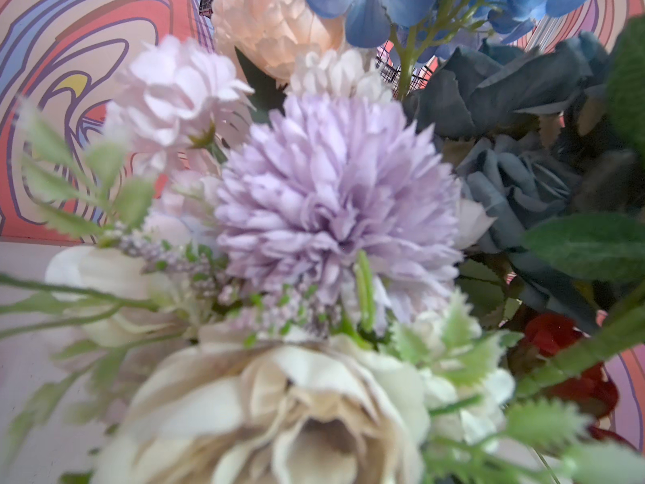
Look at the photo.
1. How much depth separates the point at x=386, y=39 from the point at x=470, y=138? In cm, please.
Approx. 2.4 centimeters
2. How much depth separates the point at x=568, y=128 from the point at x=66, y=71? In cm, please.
Approx. 26.3 centimeters
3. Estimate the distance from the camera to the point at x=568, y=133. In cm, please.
Approx. 12.6 centimeters
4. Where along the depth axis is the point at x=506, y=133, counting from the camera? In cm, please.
Approx. 13.7 centimeters
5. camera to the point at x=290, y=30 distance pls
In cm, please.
Approx. 11.8 centimeters
